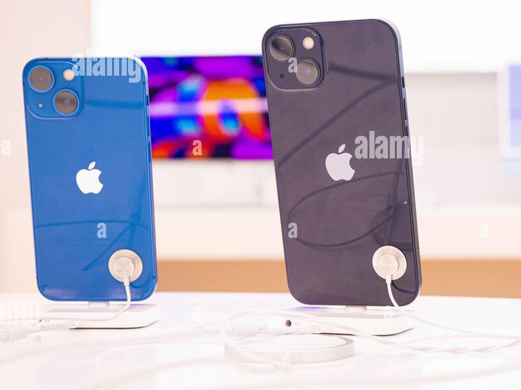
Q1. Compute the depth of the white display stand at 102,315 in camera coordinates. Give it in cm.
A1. 61.4 cm.

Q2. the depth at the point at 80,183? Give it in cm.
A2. 63.9 cm.

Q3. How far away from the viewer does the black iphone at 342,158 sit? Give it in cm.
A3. 61.2 cm.

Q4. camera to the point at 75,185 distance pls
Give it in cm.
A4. 63.9 cm.

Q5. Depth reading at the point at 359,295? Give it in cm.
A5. 61.6 cm.

